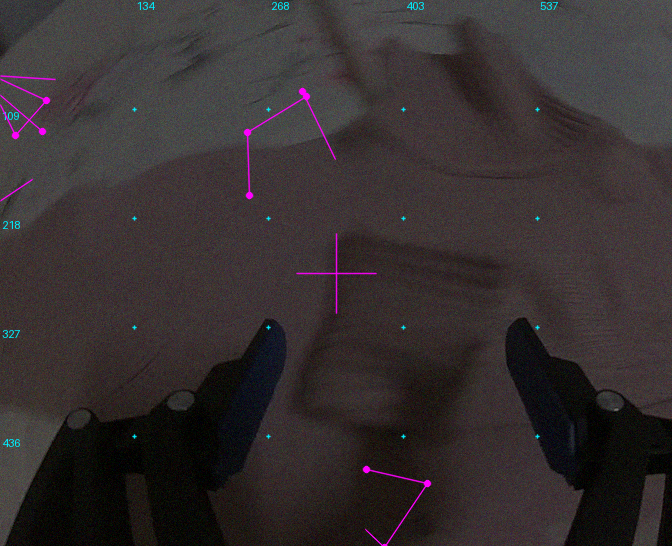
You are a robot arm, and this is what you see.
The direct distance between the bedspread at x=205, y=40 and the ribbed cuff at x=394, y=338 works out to 360 mm.
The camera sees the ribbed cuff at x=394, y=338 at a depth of 170 mm.
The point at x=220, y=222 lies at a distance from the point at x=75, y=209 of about 126 mm.
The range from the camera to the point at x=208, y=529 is 49 mm.
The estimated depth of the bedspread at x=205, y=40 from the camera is 334 mm.
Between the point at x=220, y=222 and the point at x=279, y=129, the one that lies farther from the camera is the point at x=279, y=129.
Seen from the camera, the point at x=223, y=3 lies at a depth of 376 mm.
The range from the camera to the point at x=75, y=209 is 226 mm.
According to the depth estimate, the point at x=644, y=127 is 214 mm from the camera.
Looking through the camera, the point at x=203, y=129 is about 265 mm away.
